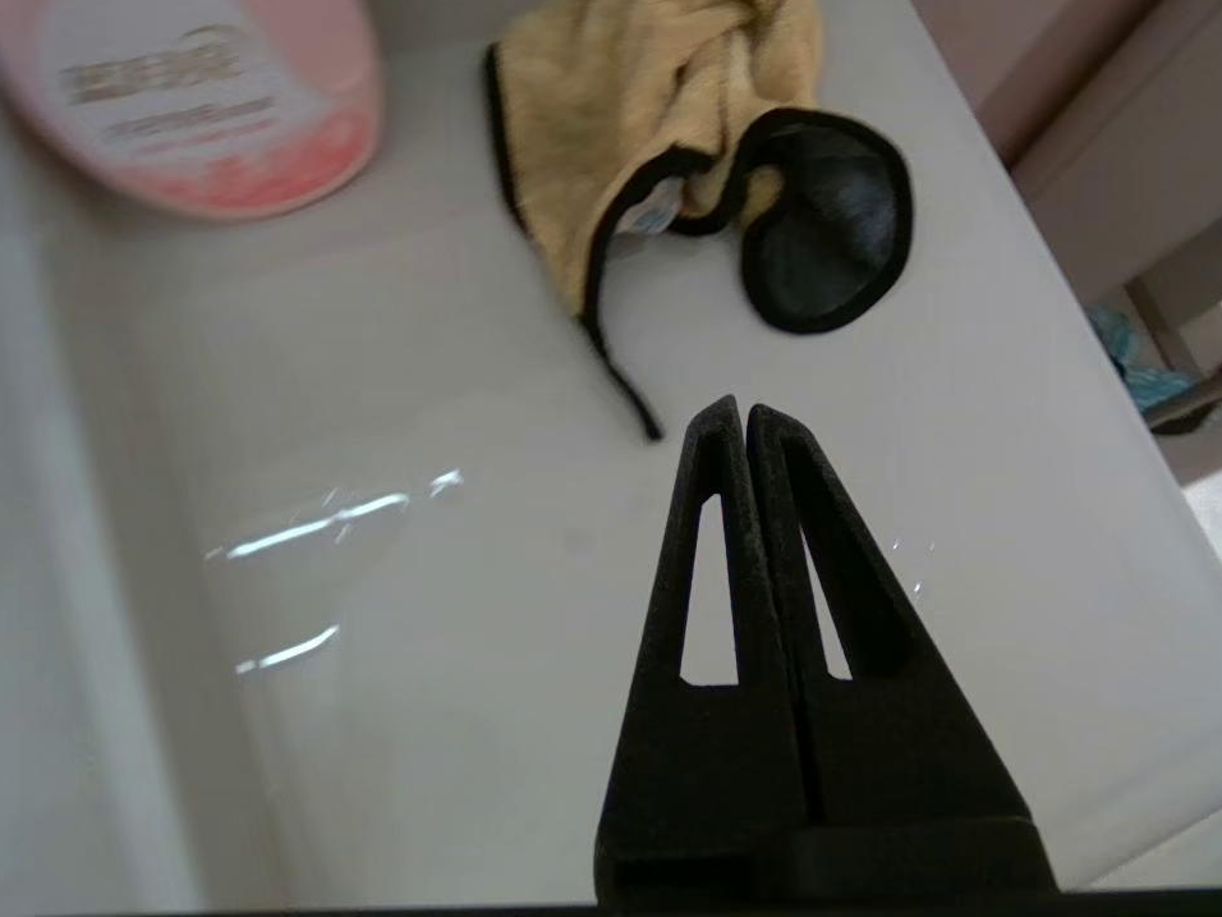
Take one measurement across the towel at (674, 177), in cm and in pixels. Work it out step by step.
True size ~ 12.8 cm
Edge pixels: (539, 256), (814, 97)
Size in pixels = sqrt((814 - 539)**2 + (256 - 97)**2) = 318 px
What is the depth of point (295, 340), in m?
0.297
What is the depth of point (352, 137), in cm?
30.2
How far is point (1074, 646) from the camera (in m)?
0.304
